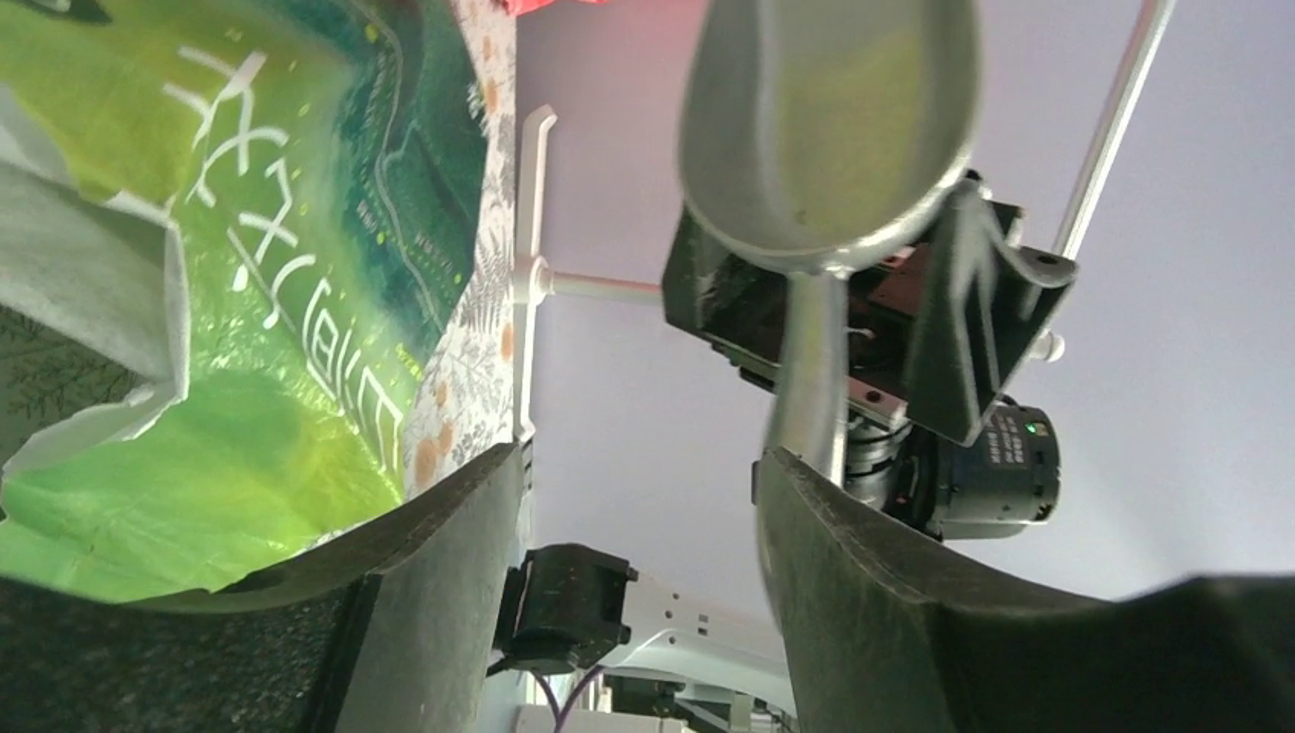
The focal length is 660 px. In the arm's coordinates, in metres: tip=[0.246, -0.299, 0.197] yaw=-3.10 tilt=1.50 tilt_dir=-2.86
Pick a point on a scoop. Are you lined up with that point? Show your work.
Scoop: pixel (829, 103)
Where the gripper would land if it went straight down: (53, 422)
Error right in the image ≈ 0.076 m
Error up in the image ≈ 0.059 m
Image right, in the arm's axes = (cos(yaw), sin(yaw)) = (cos(-3.10), sin(-3.10)) = (-0.999, -0.042)
Image up, in the arm's axes = (-sin(yaw), cos(yaw)) = (0.042, -0.999)
Move = error right × image right + error up × image up = 0.076 × (-0.999, -0.042) + 0.059 × (0.042, -0.999) = (-0.073, -0.062) m
New position = tip + move = (0.246, -0.299) + (-0.073, -0.062) = (0.173, -0.361) m
Length of the move = √((-0.073)² + (-0.062)²) = 0.096 m
Lined up (within 0.02 m)? 0.096 ≥ 0.02, so no
